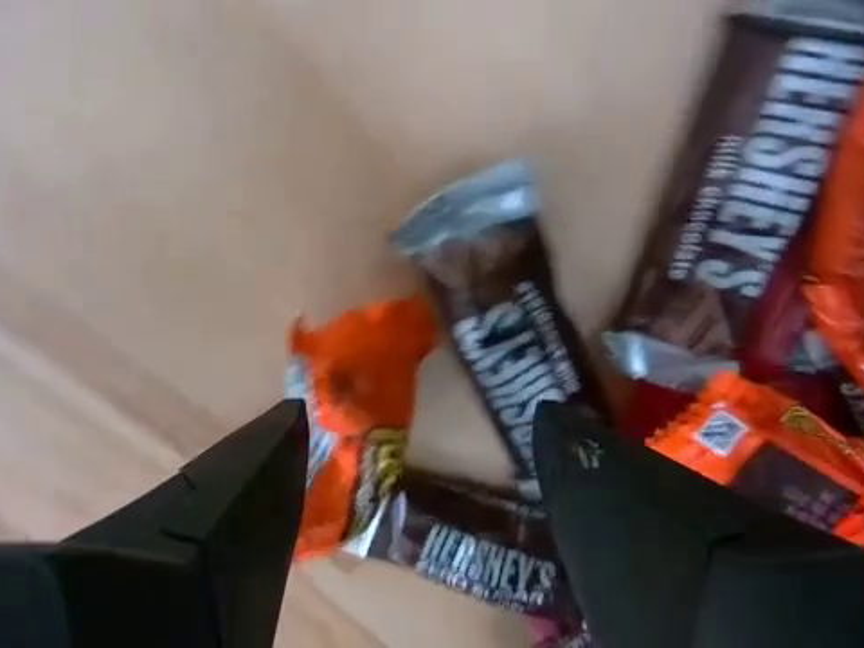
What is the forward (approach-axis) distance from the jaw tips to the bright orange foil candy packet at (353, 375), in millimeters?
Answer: 13 millimeters.
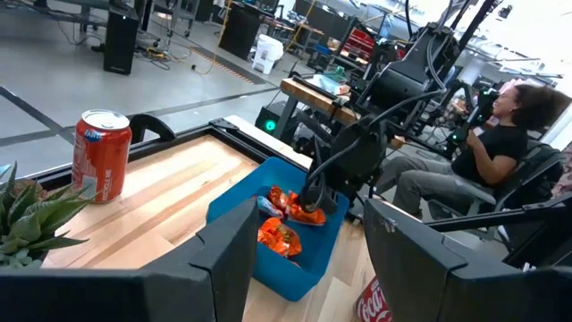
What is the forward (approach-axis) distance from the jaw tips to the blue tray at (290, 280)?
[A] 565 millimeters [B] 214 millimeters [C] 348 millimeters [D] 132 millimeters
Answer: B
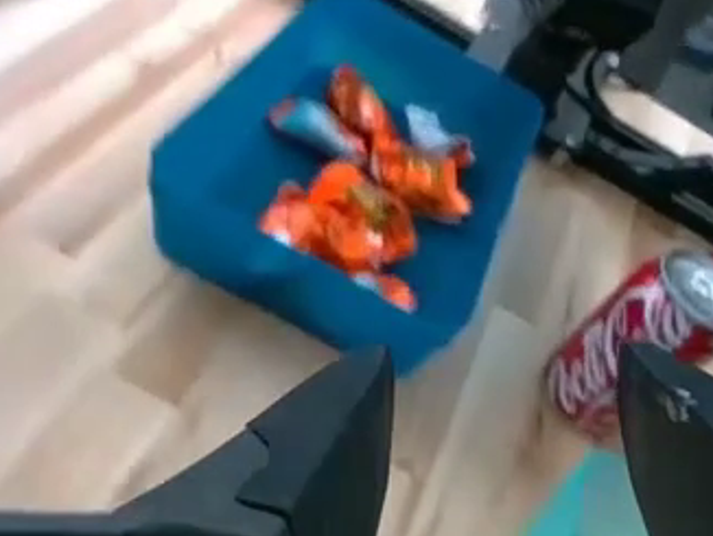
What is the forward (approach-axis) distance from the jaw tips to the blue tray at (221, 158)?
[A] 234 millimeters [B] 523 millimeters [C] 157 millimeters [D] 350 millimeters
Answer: D
